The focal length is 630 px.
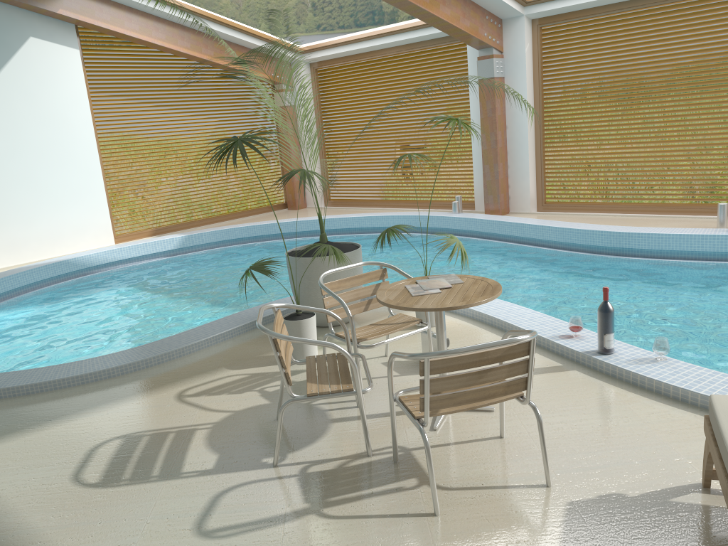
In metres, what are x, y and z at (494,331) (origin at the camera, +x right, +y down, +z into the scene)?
(1.02, 0.46, 4.91)

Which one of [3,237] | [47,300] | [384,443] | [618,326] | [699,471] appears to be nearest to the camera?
[699,471]

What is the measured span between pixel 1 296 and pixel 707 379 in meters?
8.68

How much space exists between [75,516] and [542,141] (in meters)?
8.95

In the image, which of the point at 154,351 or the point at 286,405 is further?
the point at 154,351

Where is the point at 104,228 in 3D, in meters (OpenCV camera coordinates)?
(-4.47, -0.77, 10.87)

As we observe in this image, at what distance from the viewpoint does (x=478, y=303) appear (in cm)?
323

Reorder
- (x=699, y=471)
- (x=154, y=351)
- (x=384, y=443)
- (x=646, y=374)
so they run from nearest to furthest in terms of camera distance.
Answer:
1. (x=699, y=471)
2. (x=384, y=443)
3. (x=646, y=374)
4. (x=154, y=351)

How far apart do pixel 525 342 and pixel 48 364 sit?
4.89 m

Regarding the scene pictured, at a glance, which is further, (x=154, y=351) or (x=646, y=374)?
(x=154, y=351)

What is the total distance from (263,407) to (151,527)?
1202mm

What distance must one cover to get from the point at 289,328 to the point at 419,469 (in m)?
1.81

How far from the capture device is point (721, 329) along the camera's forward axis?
5.22m

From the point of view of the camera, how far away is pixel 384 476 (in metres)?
3.04

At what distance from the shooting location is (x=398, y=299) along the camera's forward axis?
342 centimetres

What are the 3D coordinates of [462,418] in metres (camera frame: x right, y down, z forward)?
(0.56, 0.82, 3.55)

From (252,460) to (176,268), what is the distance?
23.2 feet

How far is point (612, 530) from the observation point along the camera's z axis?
251cm

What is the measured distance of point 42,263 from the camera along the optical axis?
9.46 metres

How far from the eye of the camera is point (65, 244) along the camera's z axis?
1041cm

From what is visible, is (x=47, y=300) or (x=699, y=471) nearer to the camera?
(x=699, y=471)

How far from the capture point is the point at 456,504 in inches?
109

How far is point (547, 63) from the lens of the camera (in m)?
10.1
